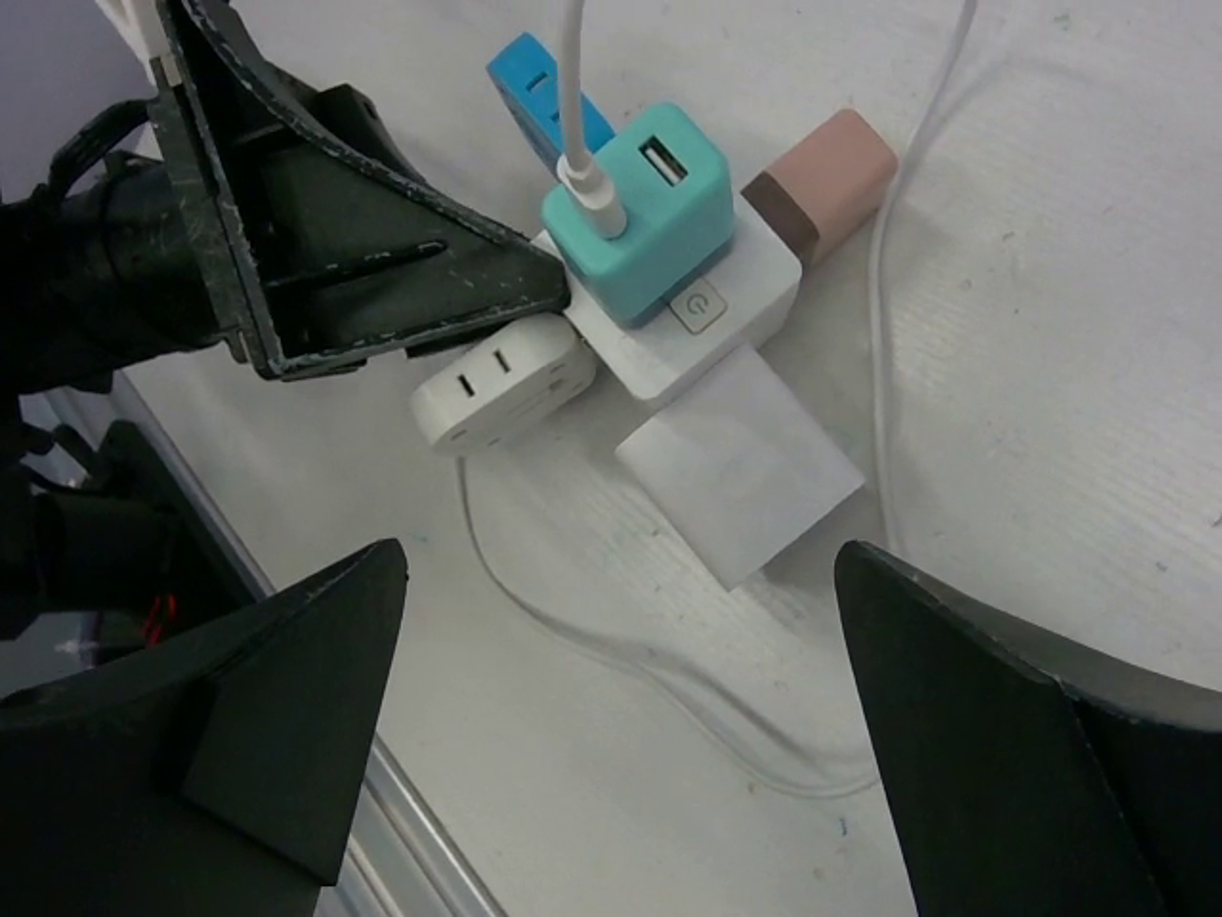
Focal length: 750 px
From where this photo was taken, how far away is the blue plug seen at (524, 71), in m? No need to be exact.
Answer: approx. 0.22 m
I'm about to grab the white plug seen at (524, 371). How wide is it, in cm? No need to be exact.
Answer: approx. 5 cm
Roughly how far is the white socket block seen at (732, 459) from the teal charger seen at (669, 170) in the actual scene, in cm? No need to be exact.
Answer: approx. 8 cm
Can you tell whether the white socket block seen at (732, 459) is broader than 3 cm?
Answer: yes
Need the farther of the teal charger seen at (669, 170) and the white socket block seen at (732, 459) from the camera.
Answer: the white socket block
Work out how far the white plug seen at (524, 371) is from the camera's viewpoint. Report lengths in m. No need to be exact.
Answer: approx. 0.21 m
